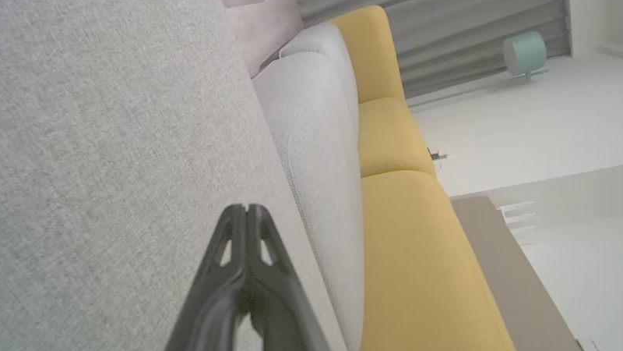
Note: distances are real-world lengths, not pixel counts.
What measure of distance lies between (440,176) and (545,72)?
5.588 feet

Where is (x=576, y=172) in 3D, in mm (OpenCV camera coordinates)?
(1193, -10, 1919)

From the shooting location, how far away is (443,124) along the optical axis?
290.7 centimetres

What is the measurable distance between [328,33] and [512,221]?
1315mm

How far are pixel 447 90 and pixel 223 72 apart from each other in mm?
3509

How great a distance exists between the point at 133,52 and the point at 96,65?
0.116 feet

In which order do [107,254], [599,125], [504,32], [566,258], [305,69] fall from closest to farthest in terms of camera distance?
1. [107,254]
2. [305,69]
3. [566,258]
4. [599,125]
5. [504,32]

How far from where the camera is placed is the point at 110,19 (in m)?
0.190

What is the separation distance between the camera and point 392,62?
110.36 inches

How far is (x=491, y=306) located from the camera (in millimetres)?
1022

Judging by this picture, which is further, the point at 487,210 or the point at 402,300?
the point at 487,210

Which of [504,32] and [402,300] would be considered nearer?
[402,300]

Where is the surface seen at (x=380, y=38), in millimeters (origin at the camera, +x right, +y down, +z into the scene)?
(453, -924, 2711)

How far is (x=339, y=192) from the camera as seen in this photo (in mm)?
864

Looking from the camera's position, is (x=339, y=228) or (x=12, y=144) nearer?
(x=12, y=144)

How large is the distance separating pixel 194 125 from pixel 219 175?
4.0 cm

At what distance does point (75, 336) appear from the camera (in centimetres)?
12.8

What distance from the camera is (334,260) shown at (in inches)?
29.16

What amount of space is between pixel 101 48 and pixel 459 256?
118.3 centimetres

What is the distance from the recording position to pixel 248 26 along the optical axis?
5.800 ft

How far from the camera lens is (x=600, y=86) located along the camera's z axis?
2724 mm

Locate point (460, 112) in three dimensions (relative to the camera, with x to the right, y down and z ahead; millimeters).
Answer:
(1068, -454, 2998)

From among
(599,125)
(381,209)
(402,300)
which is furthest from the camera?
(599,125)
